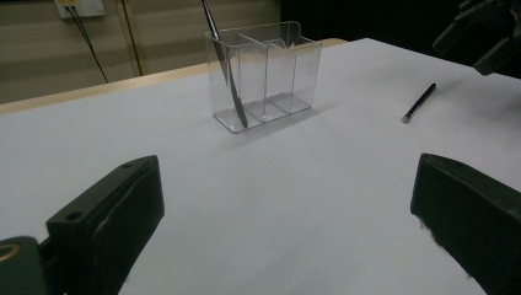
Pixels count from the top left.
The real width of the organizer at column 263, row 58 is roughly 133 millimeters.
Along the camera's viewing axis, the organizer at column 263, row 58 is 277 millimeters out.
